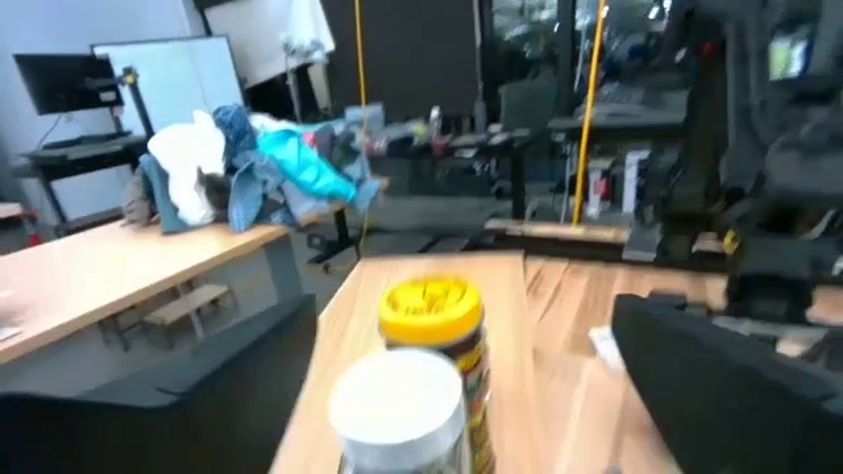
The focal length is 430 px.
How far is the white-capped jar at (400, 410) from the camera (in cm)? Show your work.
Real span: about 4.6 cm
Edges: (328, 410), (466, 410)
Apparent span = 466 - 328 = 138 px
Depth = focal length * real span / apparent span = 430 * 4.6 / 138 = 14.3 cm
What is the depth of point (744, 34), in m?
0.454
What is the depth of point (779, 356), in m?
0.069
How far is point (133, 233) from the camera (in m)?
1.521
